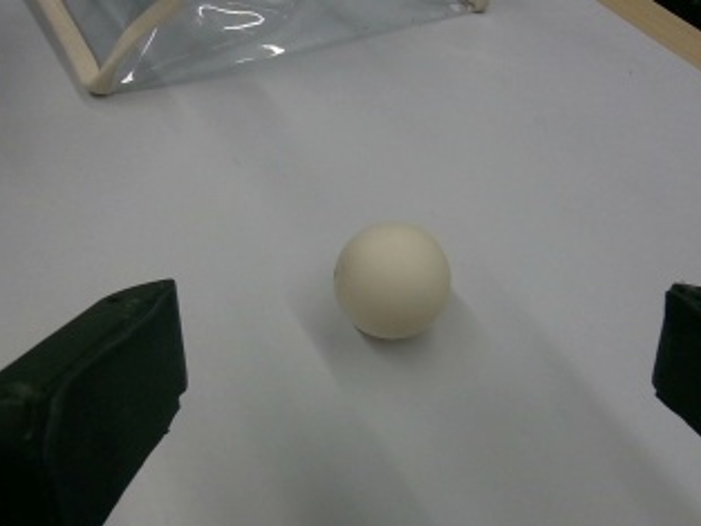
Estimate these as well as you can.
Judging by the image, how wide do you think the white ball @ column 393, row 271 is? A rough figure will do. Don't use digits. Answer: four centimetres
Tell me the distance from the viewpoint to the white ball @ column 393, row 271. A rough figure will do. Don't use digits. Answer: fifteen centimetres
